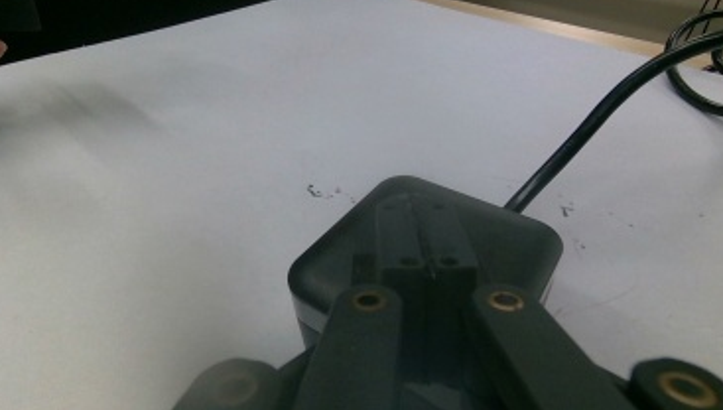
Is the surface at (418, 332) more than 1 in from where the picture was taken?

yes

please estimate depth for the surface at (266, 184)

around 9.4 in

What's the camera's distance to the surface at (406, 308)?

around 3.0 in

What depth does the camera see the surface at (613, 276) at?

around 6.9 in

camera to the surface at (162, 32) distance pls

around 17.9 in

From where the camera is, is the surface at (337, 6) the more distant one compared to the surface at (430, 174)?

yes

